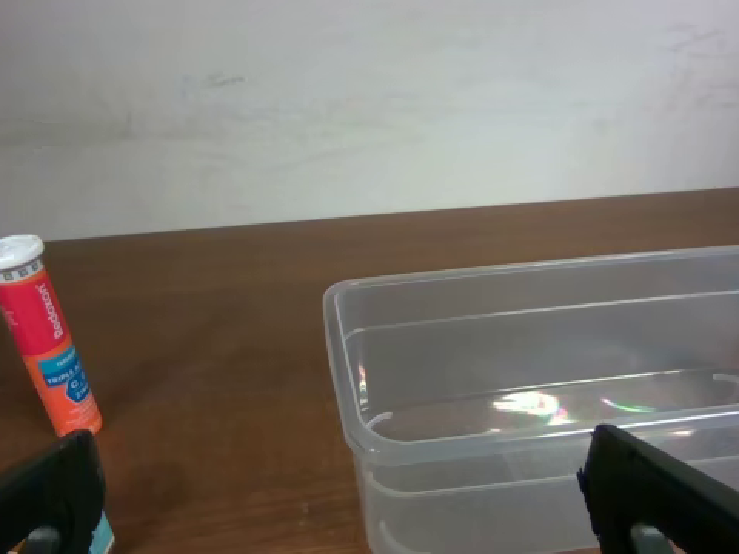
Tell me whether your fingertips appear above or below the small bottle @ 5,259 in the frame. below
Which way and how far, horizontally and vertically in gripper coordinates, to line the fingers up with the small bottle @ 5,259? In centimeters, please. 17.7 cm to the left, then 3.1 cm down
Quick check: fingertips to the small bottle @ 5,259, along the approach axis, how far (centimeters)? about 16.2 cm
